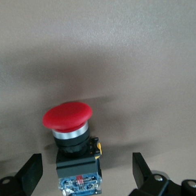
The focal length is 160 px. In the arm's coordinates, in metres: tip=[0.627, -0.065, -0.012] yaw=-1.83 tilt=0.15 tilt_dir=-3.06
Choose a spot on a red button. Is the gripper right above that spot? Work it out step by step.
Red button: at (68, 118)
Spot straight below the gripper: (87, 156)
Offset right in the image ≈ -0.013 m
Offset up in the image ≈ 0.053 m
Image right, in the arm's axes = (cos(yaw), sin(yaw)) = (cos(-1.83), sin(-1.83)) = (-0.256, -0.967)
Image up, in the arm's axes = (-sin(yaw), cos(yaw)) = (0.967, -0.256)
Move = offset right * image right + offset up * image up = -0.013 * (-0.256, -0.967) + 0.053 * (0.967, -0.256) = (0.055, -0.001) m
Goal = tip + move = (0.627, -0.065) + (0.055, -0.001) = (0.682, -0.066) m
Length of the move = sqrt(0.055^2 + (-0.001)^2) = 0.055 m
Lined up (within 0.02 m)? 0.055 >= 0.02, so no
